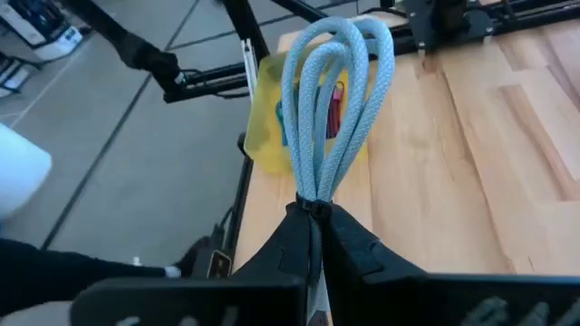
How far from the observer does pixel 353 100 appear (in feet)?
0.310

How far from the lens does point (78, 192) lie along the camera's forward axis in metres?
2.015

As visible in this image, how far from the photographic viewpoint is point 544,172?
360 mm

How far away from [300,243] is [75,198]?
7.885 feet

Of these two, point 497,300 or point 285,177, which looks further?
point 285,177

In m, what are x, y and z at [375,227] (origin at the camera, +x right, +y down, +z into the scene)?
(0.116, 0.082, 0.386)

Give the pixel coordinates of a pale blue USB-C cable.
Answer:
(334, 100)

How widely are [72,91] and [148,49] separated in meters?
3.245

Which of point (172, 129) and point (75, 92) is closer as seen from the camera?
point (172, 129)

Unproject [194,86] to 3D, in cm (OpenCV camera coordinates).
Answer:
(-23.0, -19.5, 72.4)

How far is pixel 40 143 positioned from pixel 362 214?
3252mm

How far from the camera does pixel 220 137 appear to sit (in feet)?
6.212

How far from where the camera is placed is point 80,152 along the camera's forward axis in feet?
7.651

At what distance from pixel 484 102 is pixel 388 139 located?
15.4cm

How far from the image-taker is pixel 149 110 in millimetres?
2383

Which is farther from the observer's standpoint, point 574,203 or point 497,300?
point 574,203

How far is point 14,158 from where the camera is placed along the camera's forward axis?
2.110 metres

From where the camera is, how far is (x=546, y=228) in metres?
0.324
